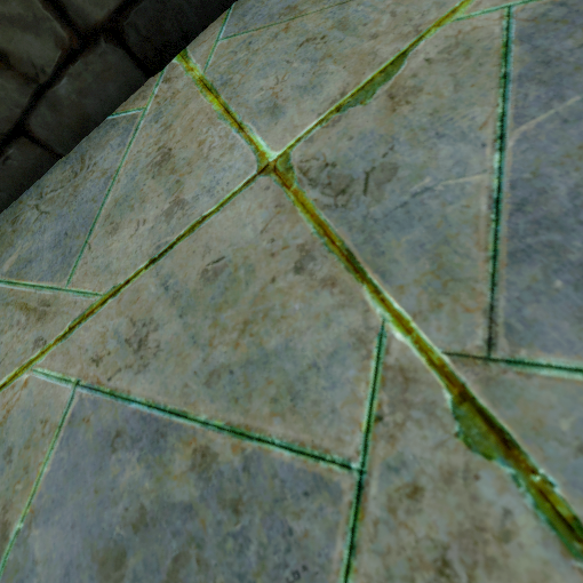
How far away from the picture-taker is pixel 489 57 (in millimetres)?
724

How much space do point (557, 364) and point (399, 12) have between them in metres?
0.85

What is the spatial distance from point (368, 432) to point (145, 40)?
4.27 ft

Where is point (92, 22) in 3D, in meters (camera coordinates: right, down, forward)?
(-0.58, -0.78, 1.06)

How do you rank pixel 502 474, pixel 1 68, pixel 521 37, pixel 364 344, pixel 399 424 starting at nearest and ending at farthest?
pixel 502 474 → pixel 399 424 → pixel 364 344 → pixel 521 37 → pixel 1 68

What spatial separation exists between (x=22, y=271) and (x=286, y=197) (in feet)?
2.76

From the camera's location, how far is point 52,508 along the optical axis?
0.66 m

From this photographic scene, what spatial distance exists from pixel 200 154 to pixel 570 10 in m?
0.79

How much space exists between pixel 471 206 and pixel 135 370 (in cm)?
69

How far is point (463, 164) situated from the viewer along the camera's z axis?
0.65 metres

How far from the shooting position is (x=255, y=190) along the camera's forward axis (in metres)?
0.81

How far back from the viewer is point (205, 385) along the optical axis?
65cm

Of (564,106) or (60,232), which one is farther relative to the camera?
(60,232)

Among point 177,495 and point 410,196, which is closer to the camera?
point 177,495

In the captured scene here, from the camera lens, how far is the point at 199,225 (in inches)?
32.9

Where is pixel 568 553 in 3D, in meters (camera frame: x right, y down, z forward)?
(0.30, 0.28, 0.40)

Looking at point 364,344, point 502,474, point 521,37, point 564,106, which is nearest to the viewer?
point 502,474

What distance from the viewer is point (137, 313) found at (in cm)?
79

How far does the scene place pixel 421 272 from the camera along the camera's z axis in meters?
0.59

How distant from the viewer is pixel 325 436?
1.77 feet

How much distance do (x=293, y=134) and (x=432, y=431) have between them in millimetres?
673

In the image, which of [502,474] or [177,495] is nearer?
[502,474]

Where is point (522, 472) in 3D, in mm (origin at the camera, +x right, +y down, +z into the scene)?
(274, 216, 442)
